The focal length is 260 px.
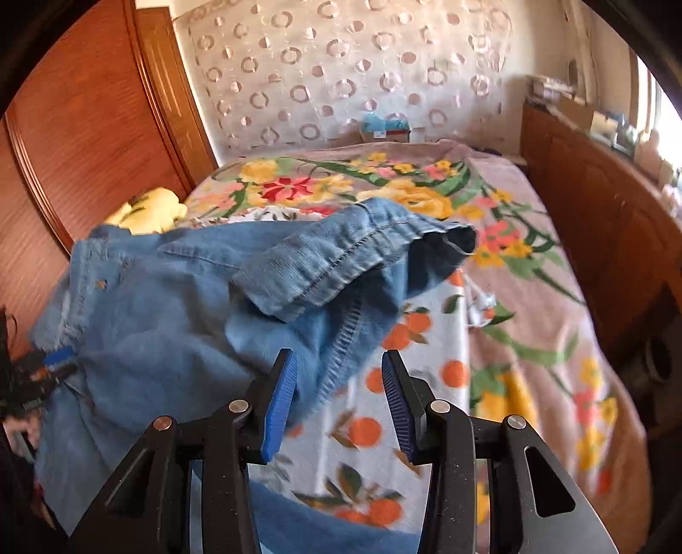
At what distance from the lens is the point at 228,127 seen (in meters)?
1.664

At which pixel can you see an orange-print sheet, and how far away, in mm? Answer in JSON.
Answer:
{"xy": [426, 362], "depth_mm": 154}

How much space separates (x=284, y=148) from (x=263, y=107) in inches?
15.11

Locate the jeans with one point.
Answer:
(170, 306)

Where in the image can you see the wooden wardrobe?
(85, 128)

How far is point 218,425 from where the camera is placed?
0.066m

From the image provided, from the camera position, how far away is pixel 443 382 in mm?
142

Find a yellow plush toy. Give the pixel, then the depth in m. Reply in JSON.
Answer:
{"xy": [148, 209], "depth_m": 0.705}

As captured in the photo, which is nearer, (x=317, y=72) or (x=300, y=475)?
(x=300, y=475)

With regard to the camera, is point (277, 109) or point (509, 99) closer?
point (509, 99)

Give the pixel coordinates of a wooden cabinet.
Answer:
(597, 213)

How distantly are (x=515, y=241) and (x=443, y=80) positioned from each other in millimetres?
1379

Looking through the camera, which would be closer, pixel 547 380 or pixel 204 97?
pixel 547 380

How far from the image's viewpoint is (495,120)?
1.272 metres

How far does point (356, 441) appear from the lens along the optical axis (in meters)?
0.130

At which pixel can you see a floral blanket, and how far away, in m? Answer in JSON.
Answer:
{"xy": [511, 298], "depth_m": 0.465}

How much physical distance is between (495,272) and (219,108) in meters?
2.145

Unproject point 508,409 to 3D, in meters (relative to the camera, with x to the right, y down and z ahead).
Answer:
(0.272, 0.188, 0.326)

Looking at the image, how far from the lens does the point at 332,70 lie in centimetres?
127.8

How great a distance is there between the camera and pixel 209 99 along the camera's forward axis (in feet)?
4.805

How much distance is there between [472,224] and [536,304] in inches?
11.54

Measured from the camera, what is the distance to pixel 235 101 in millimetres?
1488

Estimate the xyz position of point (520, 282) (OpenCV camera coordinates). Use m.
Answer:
(0.405, -0.021, 0.487)
